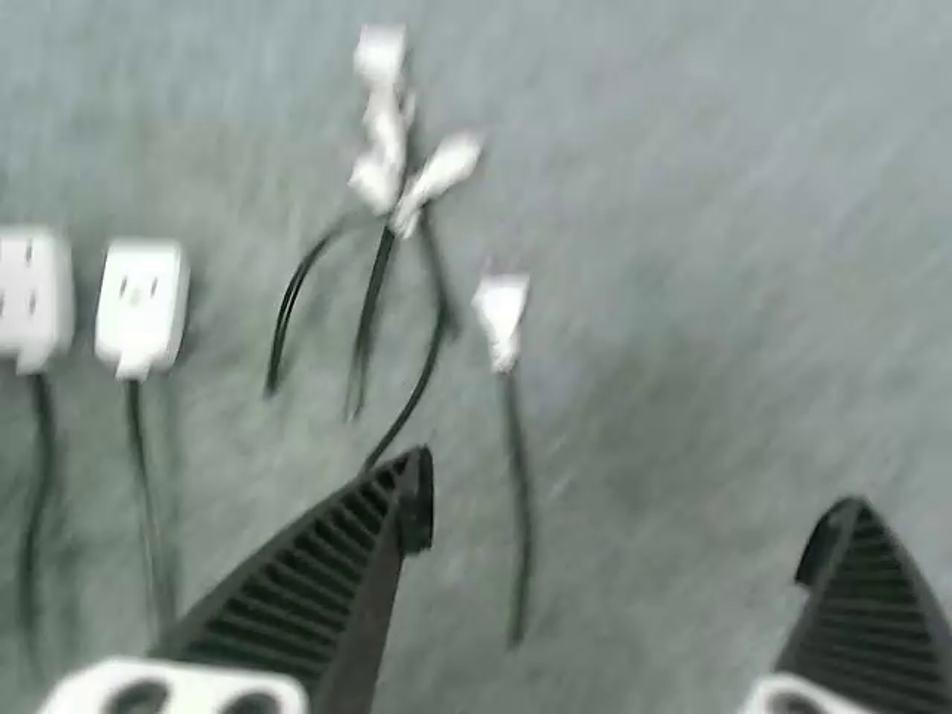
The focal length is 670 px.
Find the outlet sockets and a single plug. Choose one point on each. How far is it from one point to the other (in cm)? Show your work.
Outlet sockets: pixel (143, 307), depth ≈ 27.3 cm
Single plug: pixel (503, 316), depth ≈ 31.8 cm
Gap across the image ≈ 14.7 cm
Depth gap = 31.8 - 27.3 = 4.5 cm
Total distance = √(gap across the image² + depth gap²) = √(14.7² + 4.5²) = 15.4 cm
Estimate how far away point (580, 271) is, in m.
0.33
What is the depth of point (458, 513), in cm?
29.0
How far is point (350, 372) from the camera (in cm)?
29.9
